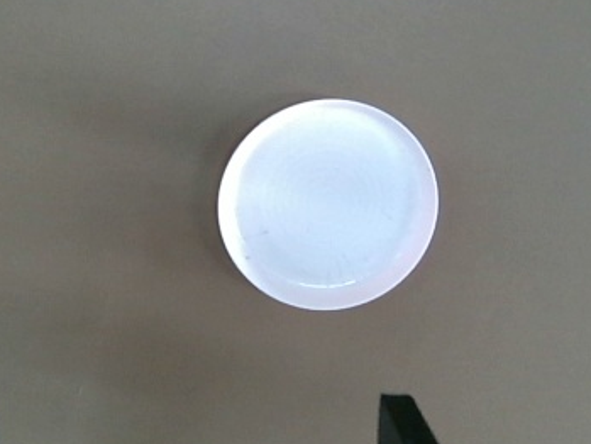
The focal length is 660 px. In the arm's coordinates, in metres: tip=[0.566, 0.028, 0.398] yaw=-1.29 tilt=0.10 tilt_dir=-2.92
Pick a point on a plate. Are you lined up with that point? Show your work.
Plate: at (327, 200)
Going straight down, the gripper lands at: (221, 140)
Error right in the picture ≈ 0.091 m
Error up in the picture ≈ -0.053 m
Picture right, in the arm's axes = (cos(yaw), sin(yaw)) = (cos(-1.29), sin(-1.29)) = (0.277, -0.961)
Picture up, in the arm's axes = (-sin(yaw), cos(yaw)) = (0.961, 0.277)
Move = error right * picture right + error up * picture up = 0.091 * (0.277, -0.961) + (-0.053) * (0.961, 0.277) = (-0.026, -0.102) m
Target = tip + move = (0.566, 0.028) + (-0.026, -0.102) = (0.540, -0.074) m
Distance to move = sqrt((-0.026)^2 + (-0.102)^2) = 0.105 m
Lined up (within 0.02 m)? 0.105 >= 0.02, so no
